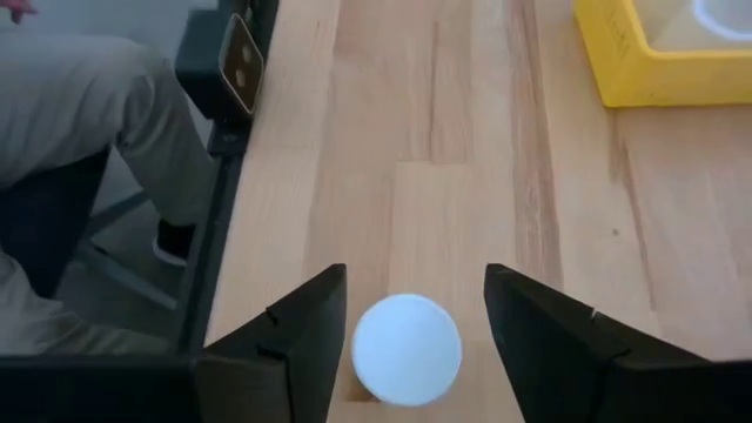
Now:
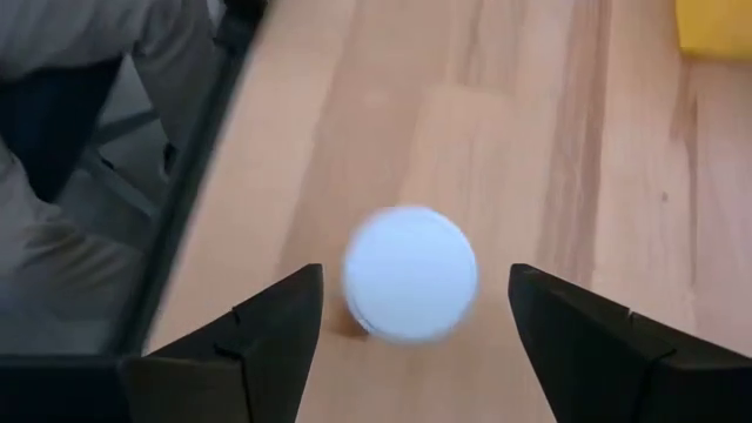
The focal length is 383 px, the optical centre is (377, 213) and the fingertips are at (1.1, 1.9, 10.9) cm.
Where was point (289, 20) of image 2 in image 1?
[276, 124]
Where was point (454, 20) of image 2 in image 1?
[413, 107]
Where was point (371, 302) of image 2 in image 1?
[375, 377]
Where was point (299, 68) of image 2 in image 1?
[288, 165]
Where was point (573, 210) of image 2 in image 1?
[540, 257]
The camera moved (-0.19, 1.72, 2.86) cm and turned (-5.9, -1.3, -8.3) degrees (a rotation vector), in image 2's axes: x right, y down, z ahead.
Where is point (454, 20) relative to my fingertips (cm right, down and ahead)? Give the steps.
Match in image 1: (413, 107)
Lens distortion: small
Corrected for the turn = (413, 107) rotated by (5.9, 1.3, 8.3) degrees = (442, 70)
Disparity in y = 70 − 20 = 50 px
Pixels from centre = 70 − 213 = -143 px
Depth = (focal length × move down − pixels from centre × move ahead) ÷ disparity = (383 × 1.72 − (-143) × 2.86) ÷ 50 = (658.76 − (-408.98)) ÷ 50 = 1067.74 ÷ 50 = 21.4 cm
Right of the camera = (x − centre x) × depth ÷ focal length = (454 − 377) × 21.4 ÷ 383 = 4.3 cm
Down from the camera = (y − centre y) × depth ÷ focal length = (20 − 213) × 21.4 ÷ 383 = -10.8 cm
From the fingertips = (right, down, depth) − fingertips = (4.3, -10.8, 21.4) − (1.1, 1.9, 10.9) = (3.2, -12.7, 10.5) cm
Between the fingers? no
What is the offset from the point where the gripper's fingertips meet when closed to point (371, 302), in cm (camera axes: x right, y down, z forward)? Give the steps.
Match in image 1: (375, 377)
Lens distortion: small, but the shift is too small to rely on once the turn is undone
Depth by eye ≈ 10.2 cm
Right of the camera = (x − centre x) × depth ÷ focal length = (371 − 377) × 10.2 ÷ 383 = -0.2 cm
Down from the camera = (y − centre y) × depth ÷ focal length = (302 − 213) × 10.2 ÷ 383 = 2.4 cm
From the fingertips = (right, down, depth) − fingertips = (-0.2, 2.4, 10.2) − (1.1, 1.9, 10.9) = (-1.3, 0.5, -0.7) cm
Between the fingers? yes
